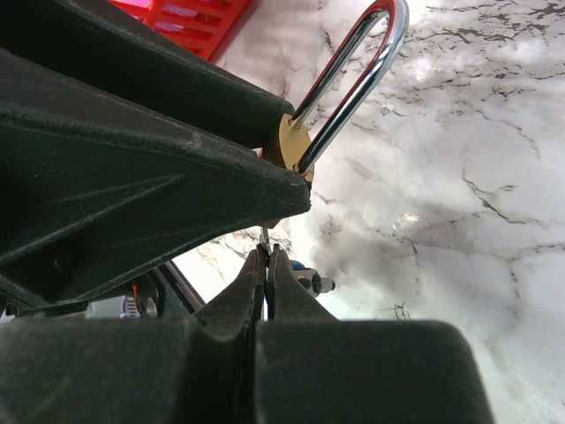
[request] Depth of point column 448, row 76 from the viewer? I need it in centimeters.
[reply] Somewhere near 14.6 cm.
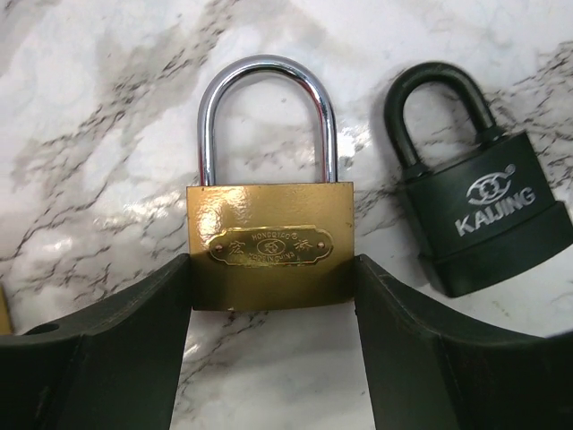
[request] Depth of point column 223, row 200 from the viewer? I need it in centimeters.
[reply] Somewhere near 13.6 cm.
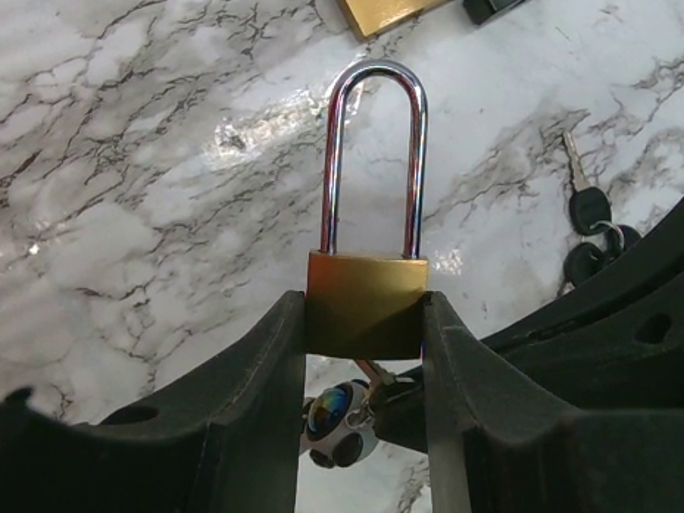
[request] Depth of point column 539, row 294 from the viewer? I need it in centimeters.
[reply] Somewhere near 32.5 cm.
